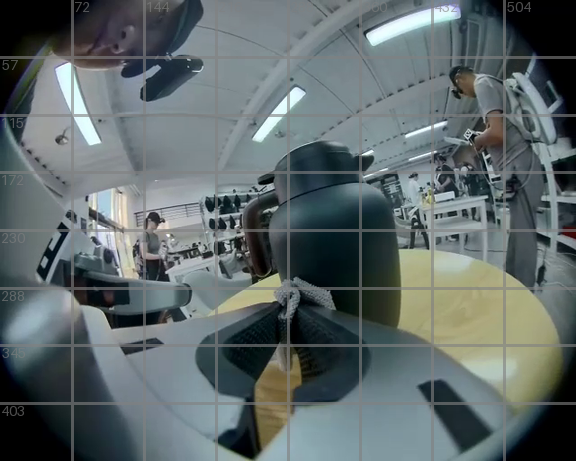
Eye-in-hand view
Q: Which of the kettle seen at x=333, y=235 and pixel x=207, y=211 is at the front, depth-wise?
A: the kettle seen at x=333, y=235
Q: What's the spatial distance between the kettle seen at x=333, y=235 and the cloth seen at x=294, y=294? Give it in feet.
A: 0.2 ft
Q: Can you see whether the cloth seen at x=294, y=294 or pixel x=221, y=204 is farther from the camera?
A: pixel x=221, y=204
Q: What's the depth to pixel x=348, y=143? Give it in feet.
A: 11.0 ft
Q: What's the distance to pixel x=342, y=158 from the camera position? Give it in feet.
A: 0.3 ft
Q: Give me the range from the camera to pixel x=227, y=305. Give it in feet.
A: 1.0 ft
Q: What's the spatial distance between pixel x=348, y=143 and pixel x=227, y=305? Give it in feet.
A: 15.0 ft
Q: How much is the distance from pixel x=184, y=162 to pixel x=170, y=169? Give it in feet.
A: 1.2 ft
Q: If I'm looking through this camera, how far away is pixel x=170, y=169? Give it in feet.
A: 7.4 ft
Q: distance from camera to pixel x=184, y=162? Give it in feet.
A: 7.8 ft
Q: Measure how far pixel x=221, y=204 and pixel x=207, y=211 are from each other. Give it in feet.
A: 1.0 ft
